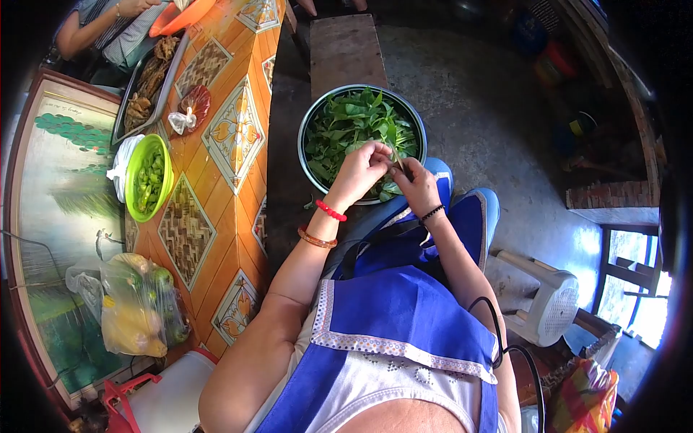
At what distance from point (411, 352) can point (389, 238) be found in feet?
0.925

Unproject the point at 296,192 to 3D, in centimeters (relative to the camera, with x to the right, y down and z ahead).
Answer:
(-20.9, -14.4, 107.7)

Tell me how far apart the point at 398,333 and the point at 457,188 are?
3.123 feet

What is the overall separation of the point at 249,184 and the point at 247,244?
0.108m

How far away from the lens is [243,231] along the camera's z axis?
14.18 inches

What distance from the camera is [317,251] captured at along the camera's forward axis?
364 mm

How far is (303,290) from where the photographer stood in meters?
0.341

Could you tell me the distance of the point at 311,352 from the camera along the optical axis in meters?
0.168

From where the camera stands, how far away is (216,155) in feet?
1.108

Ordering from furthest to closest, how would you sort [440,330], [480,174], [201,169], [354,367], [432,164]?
[480,174] > [432,164] > [201,169] > [440,330] > [354,367]

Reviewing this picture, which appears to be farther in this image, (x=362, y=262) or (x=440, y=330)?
(x=362, y=262)

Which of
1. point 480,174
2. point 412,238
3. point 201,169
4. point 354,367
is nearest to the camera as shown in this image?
point 354,367

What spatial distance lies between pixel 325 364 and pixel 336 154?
41.2 centimetres

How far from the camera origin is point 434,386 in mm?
154

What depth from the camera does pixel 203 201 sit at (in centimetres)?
34.4

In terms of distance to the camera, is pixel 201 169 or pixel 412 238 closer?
pixel 201 169

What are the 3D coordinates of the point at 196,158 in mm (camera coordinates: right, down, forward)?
(-270, -119, 344)

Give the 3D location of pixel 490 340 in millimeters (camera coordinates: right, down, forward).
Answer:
(188, 148, 199)

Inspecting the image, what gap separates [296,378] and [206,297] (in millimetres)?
304

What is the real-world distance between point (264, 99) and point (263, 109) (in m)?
0.026

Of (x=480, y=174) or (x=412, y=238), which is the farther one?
(x=480, y=174)

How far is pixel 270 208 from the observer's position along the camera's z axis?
1078mm

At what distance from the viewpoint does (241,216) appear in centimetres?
35.1
